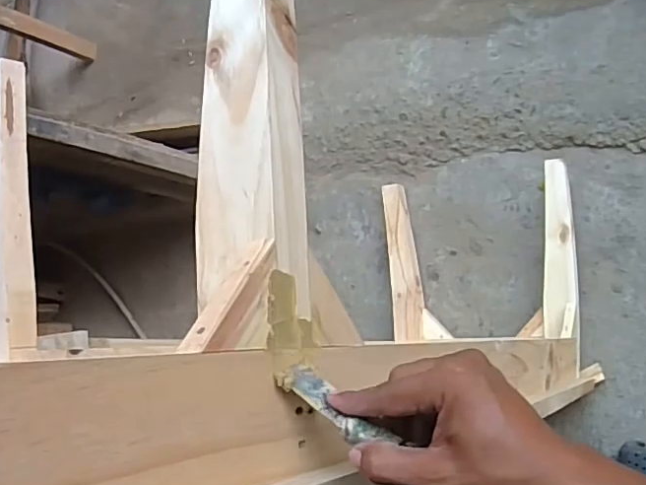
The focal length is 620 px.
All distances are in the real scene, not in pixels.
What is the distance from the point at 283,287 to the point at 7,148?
423 mm

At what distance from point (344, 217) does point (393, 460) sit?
1227 mm

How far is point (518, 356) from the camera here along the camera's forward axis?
77.4 centimetres

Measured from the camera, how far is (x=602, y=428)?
117.0 cm

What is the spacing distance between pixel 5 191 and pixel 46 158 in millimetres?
551

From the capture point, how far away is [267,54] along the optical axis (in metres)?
0.402

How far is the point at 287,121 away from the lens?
40.6cm

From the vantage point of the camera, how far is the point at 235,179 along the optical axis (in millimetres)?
403

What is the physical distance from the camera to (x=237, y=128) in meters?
0.406

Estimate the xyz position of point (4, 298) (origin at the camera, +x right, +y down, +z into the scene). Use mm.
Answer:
(-331, 48, 579)

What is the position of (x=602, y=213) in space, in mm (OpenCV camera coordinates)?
(600, -87, 1225)

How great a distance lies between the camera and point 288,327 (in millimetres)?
379

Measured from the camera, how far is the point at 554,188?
119.0 centimetres

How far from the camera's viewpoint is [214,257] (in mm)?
408

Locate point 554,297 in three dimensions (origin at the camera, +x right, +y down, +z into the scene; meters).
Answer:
(0.467, 0.092, 1.174)
